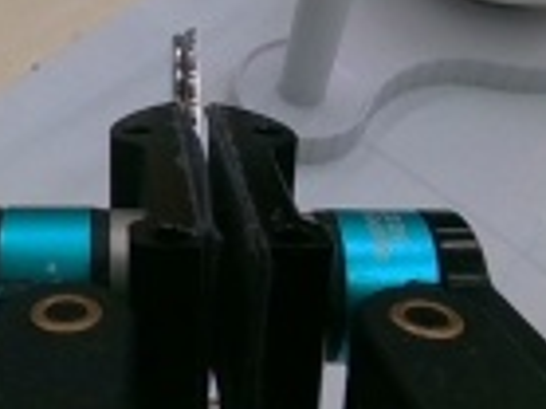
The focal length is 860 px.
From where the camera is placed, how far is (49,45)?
397 millimetres

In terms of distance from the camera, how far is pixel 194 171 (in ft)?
0.32

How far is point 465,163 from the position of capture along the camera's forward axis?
37.7 centimetres

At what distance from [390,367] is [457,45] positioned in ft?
1.13

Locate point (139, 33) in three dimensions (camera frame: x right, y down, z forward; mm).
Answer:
(-62, -80, 390)

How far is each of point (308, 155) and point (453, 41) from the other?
0.09 metres

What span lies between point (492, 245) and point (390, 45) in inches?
3.87

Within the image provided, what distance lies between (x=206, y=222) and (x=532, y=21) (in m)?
0.36

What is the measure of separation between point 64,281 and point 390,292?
3.0 cm

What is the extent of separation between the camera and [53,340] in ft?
0.22

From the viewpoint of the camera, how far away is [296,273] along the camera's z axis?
3.13 inches

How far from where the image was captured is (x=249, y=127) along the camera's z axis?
0.351 feet

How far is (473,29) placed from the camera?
0.40 metres

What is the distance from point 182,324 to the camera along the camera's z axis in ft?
0.27

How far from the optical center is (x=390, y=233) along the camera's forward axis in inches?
3.38

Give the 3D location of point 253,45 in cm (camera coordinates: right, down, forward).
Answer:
(-1.0, -7.3, 39.4)

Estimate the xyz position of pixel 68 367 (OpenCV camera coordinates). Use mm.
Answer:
(-15, 12, 63)
